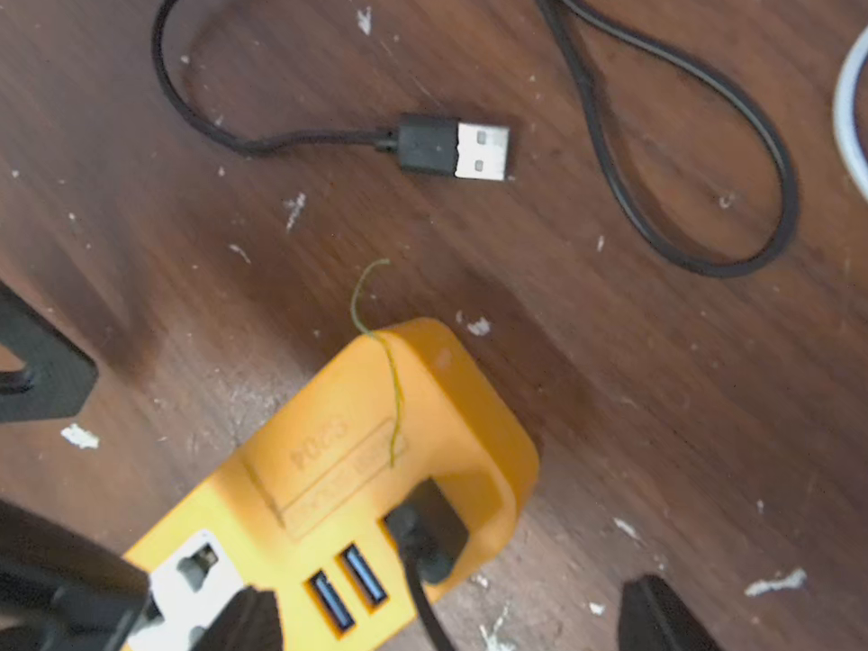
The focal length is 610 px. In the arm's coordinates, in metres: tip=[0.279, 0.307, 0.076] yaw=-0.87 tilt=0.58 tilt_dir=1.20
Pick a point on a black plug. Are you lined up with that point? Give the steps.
Black plug: at (426, 531)
Going straight down, the gripper lands at: (457, 561)
Offset right in the picture ≈ -0.006 m
Offset up in the picture ≈ 0.005 m
Picture right, in the arm's axes = (cos(yaw), sin(yaw)) = (cos(-0.87), sin(-0.87)) = (0.645, -0.764)
Picture up, in the arm's axes = (-sin(yaw), cos(yaw)) = (0.764, 0.645)
Move = offset right × picture right + offset up × picture up = -0.006 × (0.645, -0.764) + 0.005 × (0.764, 0.645) = (0.000, 0.008) m
Goal = tip + move = (0.279, 0.307) + (0.000, 0.008) = (0.279, 0.315) m
Length of the move = √(0.000² + 0.008²) = 0.008 m
Lined up (within 0.02 m)? 0.008 < 0.02, so yes
